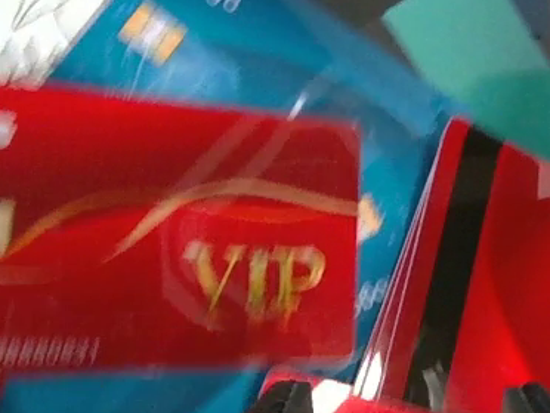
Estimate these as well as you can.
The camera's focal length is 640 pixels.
| sensor-to-pixel column 549, row 304 distance | 15.8 cm |
| pixel column 388, row 122 distance to camera | 15.3 cm |
| pixel column 108, row 101 camera depth | 13.8 cm |
